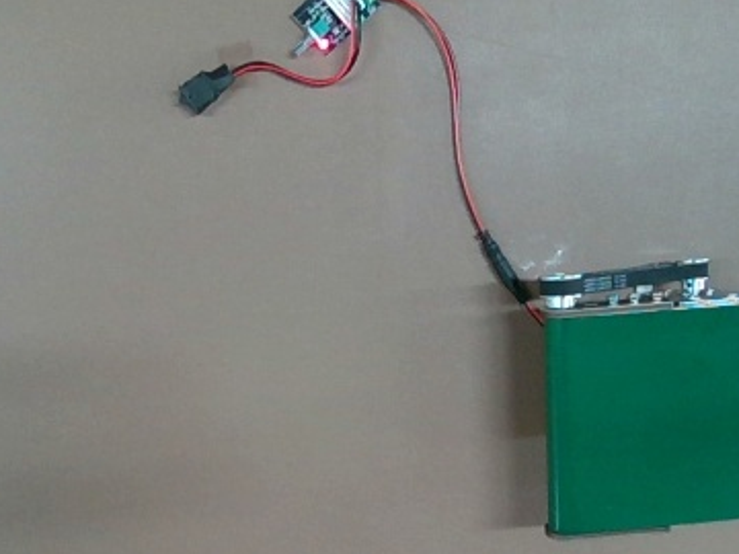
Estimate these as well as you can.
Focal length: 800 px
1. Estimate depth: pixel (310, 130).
It's roughly 0.565 meters from the lens.
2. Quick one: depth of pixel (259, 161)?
The camera is 0.563 meters from pixel (259, 161).
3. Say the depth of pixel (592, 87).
That's 0.584 meters.
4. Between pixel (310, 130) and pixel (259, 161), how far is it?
About 0.041 meters apart.
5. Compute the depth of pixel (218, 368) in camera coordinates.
Pixel (218, 368) sits about 0.572 meters away.
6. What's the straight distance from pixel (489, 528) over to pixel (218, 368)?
Roughly 0.242 meters in a straight line.
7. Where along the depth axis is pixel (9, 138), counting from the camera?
It's roughly 0.542 meters from the lens.
